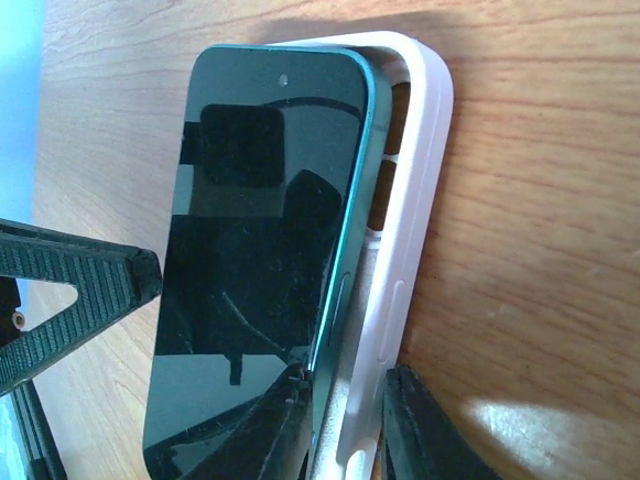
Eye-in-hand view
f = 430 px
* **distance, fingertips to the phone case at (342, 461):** 1.9 centimetres
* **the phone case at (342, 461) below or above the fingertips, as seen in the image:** below
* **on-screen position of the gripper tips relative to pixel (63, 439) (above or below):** above
